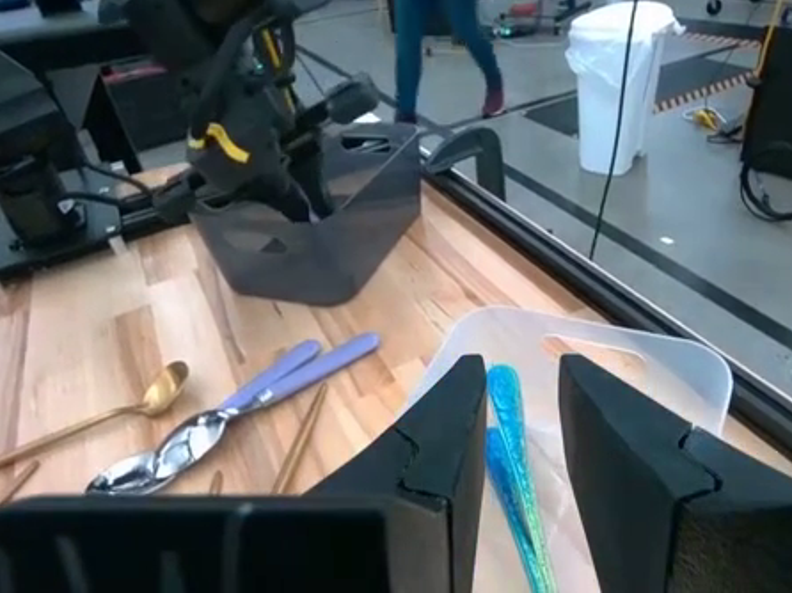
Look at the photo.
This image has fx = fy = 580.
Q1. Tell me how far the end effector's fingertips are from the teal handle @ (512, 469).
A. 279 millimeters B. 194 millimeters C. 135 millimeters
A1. B. 194 millimeters

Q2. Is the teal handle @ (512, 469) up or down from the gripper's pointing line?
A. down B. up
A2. A. down

